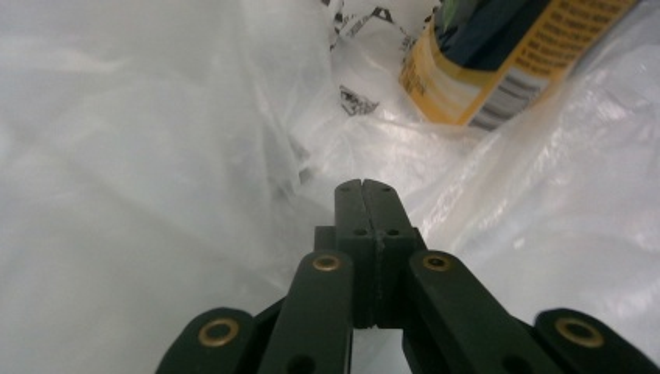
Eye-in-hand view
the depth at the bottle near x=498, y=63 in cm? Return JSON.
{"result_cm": 11.6}

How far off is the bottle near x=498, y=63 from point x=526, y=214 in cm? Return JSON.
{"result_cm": 5.4}

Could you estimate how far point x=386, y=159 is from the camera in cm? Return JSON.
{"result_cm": 11.8}

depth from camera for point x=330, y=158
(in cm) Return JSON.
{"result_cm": 11.6}

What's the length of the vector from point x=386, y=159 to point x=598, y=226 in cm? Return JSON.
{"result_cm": 8.1}

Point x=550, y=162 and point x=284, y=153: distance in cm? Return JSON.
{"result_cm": 9.7}

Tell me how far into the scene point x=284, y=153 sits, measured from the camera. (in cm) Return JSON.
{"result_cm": 12.0}

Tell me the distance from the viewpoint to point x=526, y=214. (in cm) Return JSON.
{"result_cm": 11.9}

